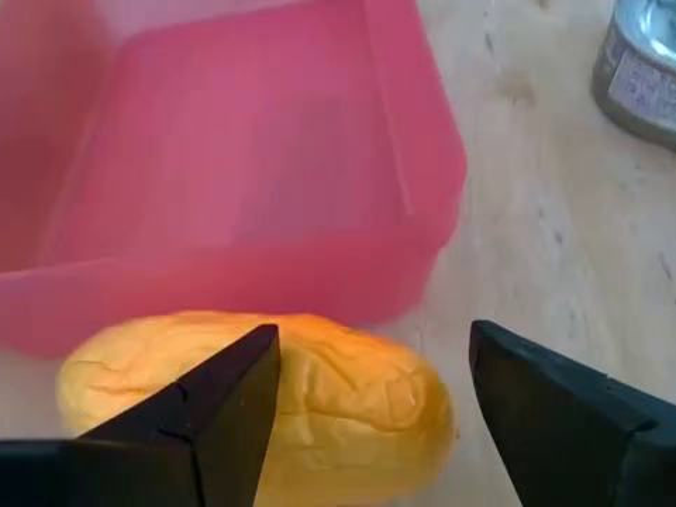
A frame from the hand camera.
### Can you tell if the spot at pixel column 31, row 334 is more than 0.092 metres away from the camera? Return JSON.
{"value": true}

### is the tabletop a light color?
yes, it's light

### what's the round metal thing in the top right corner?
it's a tin can with a label around its side.

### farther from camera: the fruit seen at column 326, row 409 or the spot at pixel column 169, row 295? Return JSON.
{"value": "spot at pixel column 169, row 295"}

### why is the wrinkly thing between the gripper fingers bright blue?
it isn't blue, it's yellow-orange.

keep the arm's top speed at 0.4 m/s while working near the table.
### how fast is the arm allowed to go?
0.4 m/s at most

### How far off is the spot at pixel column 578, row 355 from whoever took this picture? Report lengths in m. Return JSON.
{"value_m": 0.149}

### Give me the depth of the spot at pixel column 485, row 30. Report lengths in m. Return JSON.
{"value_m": 0.246}

